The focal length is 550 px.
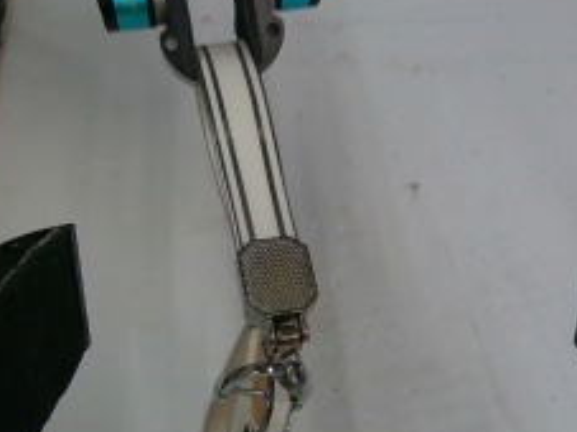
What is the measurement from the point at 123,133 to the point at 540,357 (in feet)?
0.887

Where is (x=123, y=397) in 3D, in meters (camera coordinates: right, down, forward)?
(-0.076, 0.083, 0.249)

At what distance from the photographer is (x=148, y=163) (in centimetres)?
33.2

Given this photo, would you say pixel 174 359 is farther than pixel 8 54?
No

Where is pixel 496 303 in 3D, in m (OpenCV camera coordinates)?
(0.112, 0.048, 0.301)

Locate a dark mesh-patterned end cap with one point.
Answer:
(280, 273)

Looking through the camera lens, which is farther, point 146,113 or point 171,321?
point 146,113

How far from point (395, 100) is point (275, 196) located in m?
0.276

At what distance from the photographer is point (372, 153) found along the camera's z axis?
358 millimetres

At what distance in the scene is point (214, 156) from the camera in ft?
0.469

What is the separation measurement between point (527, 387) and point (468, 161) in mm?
150

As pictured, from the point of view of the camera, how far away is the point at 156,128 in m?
0.351

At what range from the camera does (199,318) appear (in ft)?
0.906

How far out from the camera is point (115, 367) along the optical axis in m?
0.257

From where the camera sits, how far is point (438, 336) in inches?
11.23

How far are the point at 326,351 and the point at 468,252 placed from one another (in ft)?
0.349

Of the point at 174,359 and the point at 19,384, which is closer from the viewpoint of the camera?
the point at 19,384

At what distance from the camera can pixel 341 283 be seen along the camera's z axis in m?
0.298
